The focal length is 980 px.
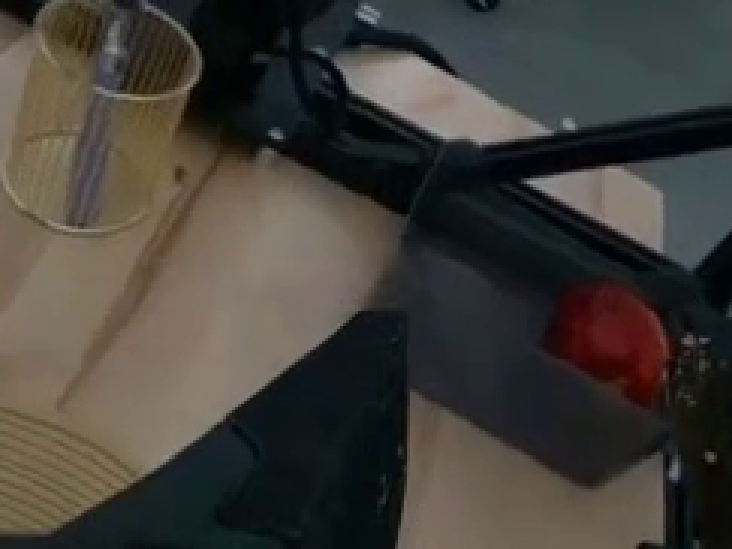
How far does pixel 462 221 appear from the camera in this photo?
0.633 m

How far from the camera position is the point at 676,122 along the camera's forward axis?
22.28 inches

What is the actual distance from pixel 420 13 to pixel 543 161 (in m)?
1.934

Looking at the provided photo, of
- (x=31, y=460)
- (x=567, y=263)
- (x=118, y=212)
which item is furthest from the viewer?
(x=567, y=263)

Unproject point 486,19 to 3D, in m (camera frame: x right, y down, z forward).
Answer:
(0.326, -0.685, 2.557)

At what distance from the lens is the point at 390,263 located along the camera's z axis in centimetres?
62.5

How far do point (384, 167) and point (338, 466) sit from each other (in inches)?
22.64

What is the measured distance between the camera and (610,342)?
55.5 cm

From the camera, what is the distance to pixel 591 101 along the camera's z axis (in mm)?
2511

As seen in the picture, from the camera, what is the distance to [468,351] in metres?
0.533

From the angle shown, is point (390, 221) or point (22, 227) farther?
point (390, 221)

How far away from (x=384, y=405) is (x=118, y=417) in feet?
1.373

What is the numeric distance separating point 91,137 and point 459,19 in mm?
2107

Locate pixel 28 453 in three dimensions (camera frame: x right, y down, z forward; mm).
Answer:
(-146, 77, 453)

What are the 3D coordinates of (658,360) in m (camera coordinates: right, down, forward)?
(0.171, 0.050, 0.560)

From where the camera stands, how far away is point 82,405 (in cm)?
48.0

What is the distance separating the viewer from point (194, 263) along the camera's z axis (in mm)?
561

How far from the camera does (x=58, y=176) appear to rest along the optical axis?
0.551 meters

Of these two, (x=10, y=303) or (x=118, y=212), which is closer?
(x=10, y=303)

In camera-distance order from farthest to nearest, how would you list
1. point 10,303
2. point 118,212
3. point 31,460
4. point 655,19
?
point 655,19
point 118,212
point 10,303
point 31,460

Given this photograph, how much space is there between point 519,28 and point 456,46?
28.8 cm
